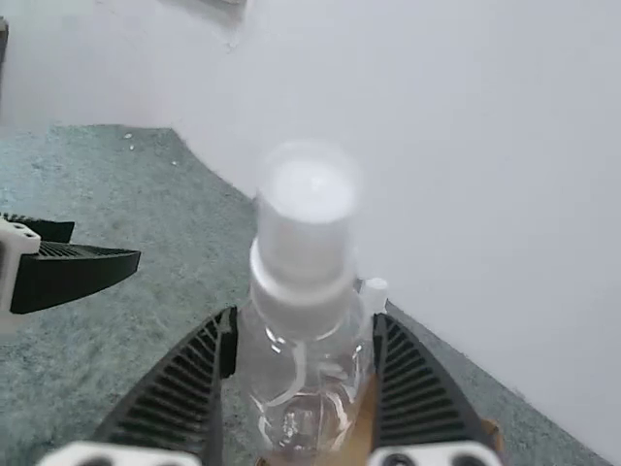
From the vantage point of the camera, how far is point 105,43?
2.774 feet

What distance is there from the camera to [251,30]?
2.141 ft

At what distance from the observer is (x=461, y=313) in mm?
609

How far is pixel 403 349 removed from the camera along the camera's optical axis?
0.358 feet

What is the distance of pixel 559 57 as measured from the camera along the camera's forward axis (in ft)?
1.49

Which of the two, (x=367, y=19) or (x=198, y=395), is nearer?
(x=198, y=395)

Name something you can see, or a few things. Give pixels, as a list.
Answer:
- bottle [304,243]

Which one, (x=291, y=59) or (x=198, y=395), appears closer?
(x=198, y=395)

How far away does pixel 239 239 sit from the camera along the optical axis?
2.124ft

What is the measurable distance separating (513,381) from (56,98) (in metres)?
1.08

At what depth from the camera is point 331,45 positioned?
584 millimetres

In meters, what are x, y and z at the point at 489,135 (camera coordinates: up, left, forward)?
(0.116, -0.199, 0.514)

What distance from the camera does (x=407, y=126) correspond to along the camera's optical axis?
0.57 metres

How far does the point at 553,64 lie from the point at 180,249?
49.4cm

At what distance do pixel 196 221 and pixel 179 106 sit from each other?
0.27 metres

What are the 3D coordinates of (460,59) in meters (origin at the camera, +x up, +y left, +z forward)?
(0.199, -0.161, 0.502)

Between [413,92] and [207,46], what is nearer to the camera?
[413,92]

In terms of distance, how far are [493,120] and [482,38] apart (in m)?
0.09
